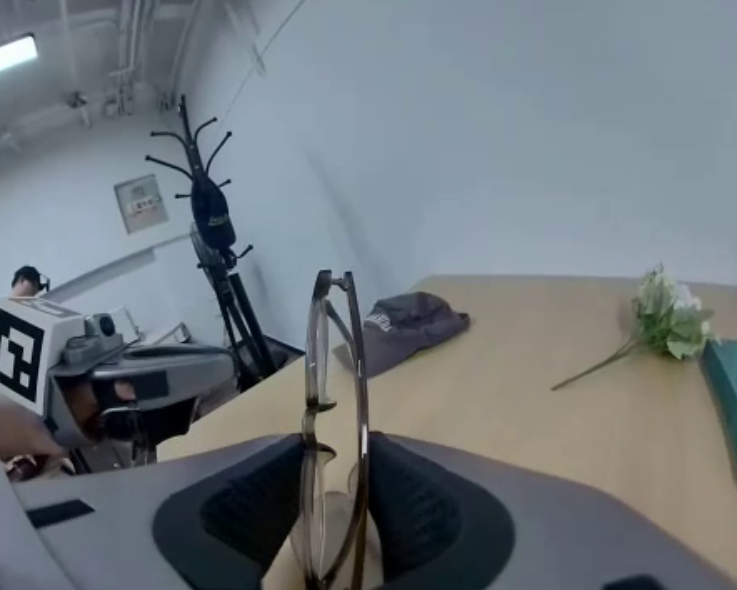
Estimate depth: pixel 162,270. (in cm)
237.6 cm
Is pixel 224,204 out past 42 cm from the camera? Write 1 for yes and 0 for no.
1
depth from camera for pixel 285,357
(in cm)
233.7 cm
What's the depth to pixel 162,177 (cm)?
228.6 cm
